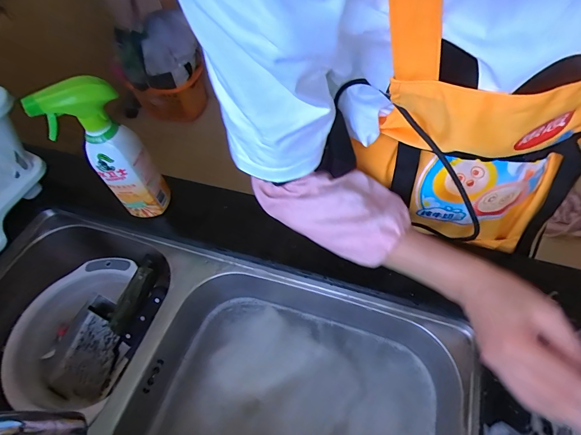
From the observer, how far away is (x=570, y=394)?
0.251m

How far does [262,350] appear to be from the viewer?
551 mm

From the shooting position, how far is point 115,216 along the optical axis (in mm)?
593

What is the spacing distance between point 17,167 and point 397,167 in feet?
1.917

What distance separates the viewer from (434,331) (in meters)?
0.448

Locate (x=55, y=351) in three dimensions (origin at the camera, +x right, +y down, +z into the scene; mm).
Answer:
(-413, 236, 598)

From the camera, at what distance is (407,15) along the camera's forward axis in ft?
0.621

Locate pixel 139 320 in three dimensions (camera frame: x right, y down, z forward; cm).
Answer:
(-23.7, 16.2, 53.3)

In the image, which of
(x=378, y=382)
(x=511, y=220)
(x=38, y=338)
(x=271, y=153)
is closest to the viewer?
(x=271, y=153)

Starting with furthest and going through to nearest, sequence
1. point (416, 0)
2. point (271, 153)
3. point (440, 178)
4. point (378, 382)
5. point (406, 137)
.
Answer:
point (378, 382) → point (440, 178) → point (406, 137) → point (271, 153) → point (416, 0)

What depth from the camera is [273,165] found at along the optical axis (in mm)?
296

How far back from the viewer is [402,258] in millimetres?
350

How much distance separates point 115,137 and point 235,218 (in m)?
0.203

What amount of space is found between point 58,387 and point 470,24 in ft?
2.450

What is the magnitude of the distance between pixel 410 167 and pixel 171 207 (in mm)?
384

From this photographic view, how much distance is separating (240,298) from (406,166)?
0.361 m

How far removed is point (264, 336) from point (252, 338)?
0.021m

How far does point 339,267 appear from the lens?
1.556ft

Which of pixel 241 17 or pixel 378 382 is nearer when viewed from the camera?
pixel 241 17

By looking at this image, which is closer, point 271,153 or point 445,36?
point 445,36

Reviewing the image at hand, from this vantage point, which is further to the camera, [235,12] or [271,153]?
[271,153]

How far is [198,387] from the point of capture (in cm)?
52.0

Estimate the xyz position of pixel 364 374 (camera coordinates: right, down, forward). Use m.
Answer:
(0.113, 0.239, 0.519)
